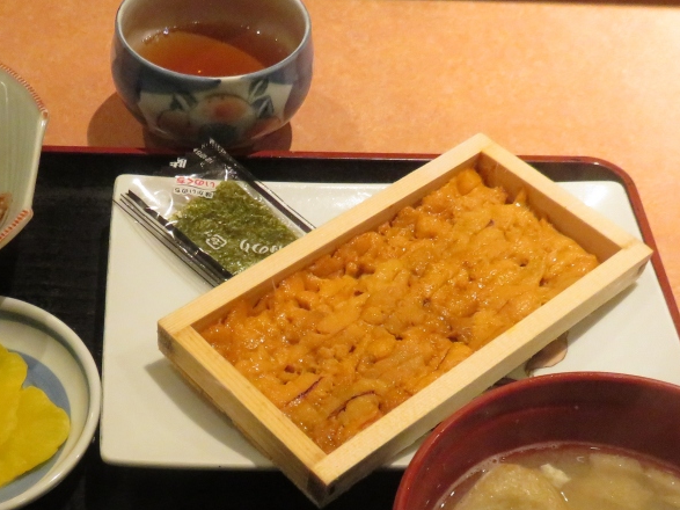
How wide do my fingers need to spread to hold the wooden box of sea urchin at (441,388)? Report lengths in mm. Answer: 77 mm
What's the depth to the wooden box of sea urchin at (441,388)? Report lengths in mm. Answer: 339 mm
